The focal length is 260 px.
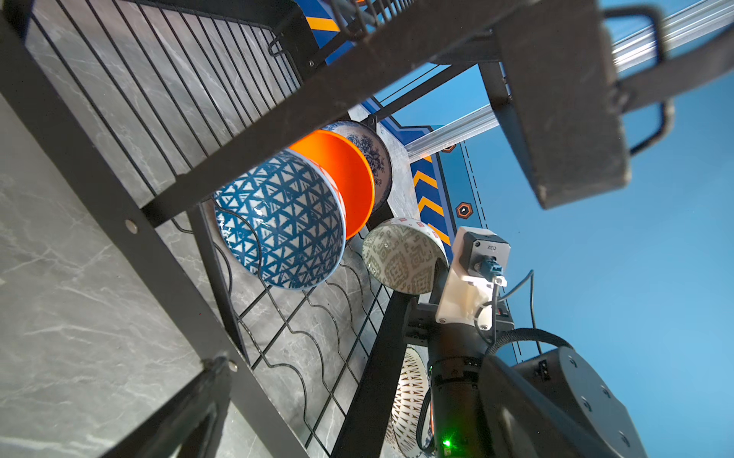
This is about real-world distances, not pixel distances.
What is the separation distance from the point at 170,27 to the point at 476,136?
2.343ft

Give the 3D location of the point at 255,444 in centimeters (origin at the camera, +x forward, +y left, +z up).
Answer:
(21.7, 8.6, -17.4)

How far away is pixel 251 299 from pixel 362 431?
0.16 m

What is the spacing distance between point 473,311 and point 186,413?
23.8 centimetres

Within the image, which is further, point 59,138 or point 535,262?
point 535,262

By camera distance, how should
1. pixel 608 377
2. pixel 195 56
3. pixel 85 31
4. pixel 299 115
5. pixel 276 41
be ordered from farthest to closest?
pixel 608 377 → pixel 276 41 → pixel 195 56 → pixel 85 31 → pixel 299 115

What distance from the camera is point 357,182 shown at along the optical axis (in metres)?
0.26

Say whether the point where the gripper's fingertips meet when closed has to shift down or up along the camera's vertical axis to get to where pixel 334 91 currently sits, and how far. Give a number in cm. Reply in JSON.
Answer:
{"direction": "up", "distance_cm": 8.6}

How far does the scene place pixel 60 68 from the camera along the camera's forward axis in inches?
6.70

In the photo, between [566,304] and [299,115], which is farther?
[566,304]

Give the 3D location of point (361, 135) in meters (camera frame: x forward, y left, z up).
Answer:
(0.321, -0.004, 0.105)

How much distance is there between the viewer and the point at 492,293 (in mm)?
225

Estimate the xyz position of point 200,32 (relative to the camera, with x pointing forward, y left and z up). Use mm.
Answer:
(265, 162, 186)

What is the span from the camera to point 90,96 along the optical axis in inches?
7.07

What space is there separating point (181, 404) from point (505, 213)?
2.415ft

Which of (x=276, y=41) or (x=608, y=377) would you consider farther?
(x=608, y=377)

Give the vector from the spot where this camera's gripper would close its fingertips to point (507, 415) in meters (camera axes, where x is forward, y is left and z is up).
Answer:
(-0.012, -0.049, -0.006)

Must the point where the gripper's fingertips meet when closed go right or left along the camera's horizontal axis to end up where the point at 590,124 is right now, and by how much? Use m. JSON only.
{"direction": "right", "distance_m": 0.054}

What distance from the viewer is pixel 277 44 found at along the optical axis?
35.2 centimetres

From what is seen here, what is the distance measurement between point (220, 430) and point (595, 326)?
0.72 m

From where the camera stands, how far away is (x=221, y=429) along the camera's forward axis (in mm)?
85

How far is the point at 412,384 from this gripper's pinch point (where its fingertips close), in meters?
0.34

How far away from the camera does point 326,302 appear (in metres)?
0.33

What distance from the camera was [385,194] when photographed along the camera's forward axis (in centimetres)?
31.6

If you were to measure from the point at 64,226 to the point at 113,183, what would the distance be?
2.62 inches

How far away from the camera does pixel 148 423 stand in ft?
0.21

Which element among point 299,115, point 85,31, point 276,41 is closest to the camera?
point 299,115
